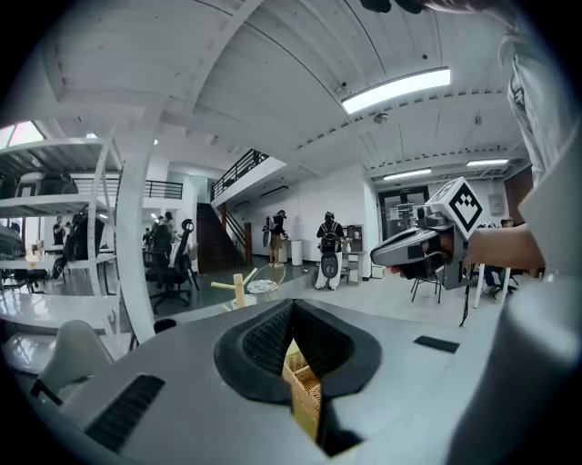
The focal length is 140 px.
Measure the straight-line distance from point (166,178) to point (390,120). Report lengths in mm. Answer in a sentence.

From point (166,178) to point (390,120) it is 7841 millimeters.

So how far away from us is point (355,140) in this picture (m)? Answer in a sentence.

From the viewpoint of this photo, point (355,140) is 2.167 meters away.

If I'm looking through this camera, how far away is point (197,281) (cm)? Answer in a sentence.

Point (197,281) is at a depth of 225.6 centimeters.

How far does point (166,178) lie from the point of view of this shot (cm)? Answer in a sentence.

Point (166,178) is at a depth of 472.6 centimeters.

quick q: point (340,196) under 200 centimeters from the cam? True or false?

False.

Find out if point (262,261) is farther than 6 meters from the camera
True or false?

False.

